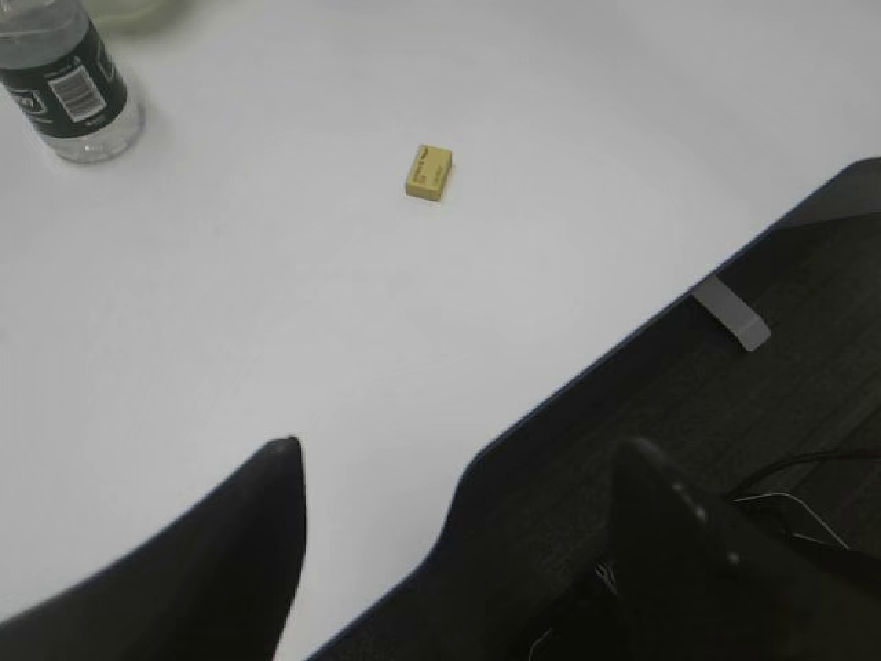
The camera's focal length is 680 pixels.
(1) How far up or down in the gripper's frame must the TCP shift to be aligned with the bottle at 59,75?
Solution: up 2.3in
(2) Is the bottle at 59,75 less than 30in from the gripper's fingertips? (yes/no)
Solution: yes
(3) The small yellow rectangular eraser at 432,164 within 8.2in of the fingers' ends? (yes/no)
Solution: no
